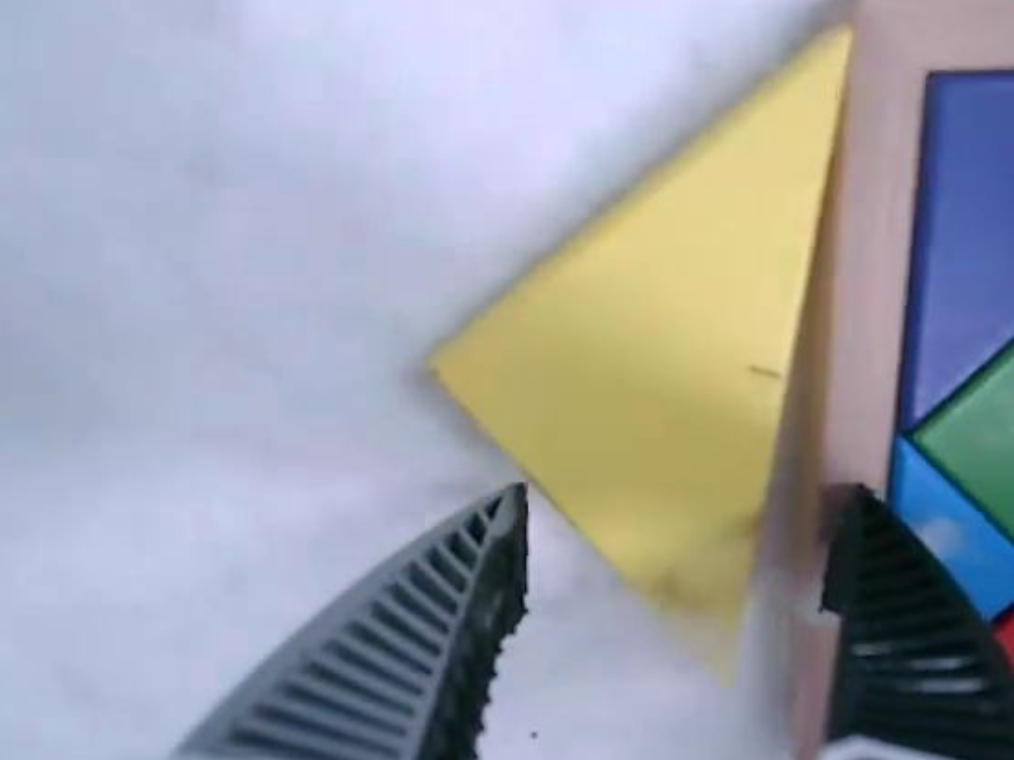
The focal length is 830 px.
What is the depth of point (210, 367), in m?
0.120
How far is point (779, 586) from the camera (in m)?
0.136
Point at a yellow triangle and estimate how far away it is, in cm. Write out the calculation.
Position in the image: (628, 372)
Endpoints: (512, 291), (792, 345)
Size in the image = √((792 - 512)² + (345 - 291)²) = 285 px
Physical size ≈ 4.0 cm
Distance = focal length × physical size / size in the image = 830 × 4.0 / 285 = 11.6 cm
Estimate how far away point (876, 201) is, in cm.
11.0
